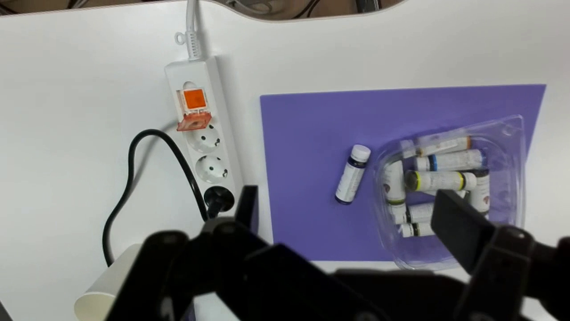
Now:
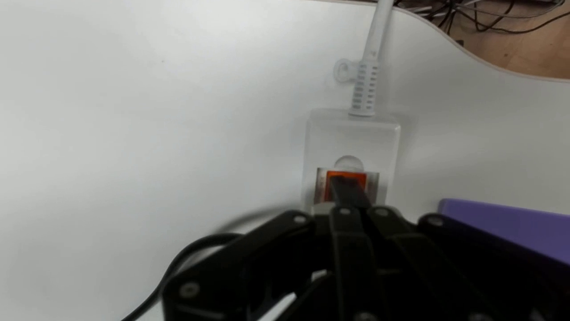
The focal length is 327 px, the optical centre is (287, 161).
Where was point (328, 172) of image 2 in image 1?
[184, 91]
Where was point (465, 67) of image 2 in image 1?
[244, 23]
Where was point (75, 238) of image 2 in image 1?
[76, 161]
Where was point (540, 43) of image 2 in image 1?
out of view
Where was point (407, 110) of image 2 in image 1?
[224, 52]
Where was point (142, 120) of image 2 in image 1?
[91, 85]
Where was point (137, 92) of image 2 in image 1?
[83, 70]
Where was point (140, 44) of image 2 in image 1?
[76, 44]
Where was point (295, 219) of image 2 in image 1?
on the gripper
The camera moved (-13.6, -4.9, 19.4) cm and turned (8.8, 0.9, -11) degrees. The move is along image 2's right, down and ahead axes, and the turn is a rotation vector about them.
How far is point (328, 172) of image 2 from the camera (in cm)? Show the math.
In image 1: (184, 91)
Lens distortion: small
Corrected for the turn = (184, 91) rotated by (-8.8, -0.9, 11) degrees = (191, 123)
Parallax in x = 191 − 328 = -137 px
Pixels from centre = 191 − 287 = -96 px
Depth = (focal length × move right − pixels from centre × move ahead) ÷ parallax = (327 × (-13.6) − (-96) × 19.4) ÷ (-137) = (-4447.2 − (-1862.4)) ÷ (-137) = -2584.8 ÷ (-137) = 18.9 cm
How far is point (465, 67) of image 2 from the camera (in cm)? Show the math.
In image 1: (244, 23)
Lens distortion: small
Corrected for the turn = (244, 23) rotated by (-8.8, -0.9, 11) degrees = (262, 73)
Parallax in x = 262 − 465 = -203 px
Pixels from centre = 262 − 287 = -25 px
Depth = (focal length × move right − pixels from centre × move ahead) ÷ parallax = (327 × (-13.6) − (-25) × 19.4) ÷ (-203) = (-4447.2 − (-485)) ÷ (-203) = -3962.2 ÷ (-203) = 19.5 cm
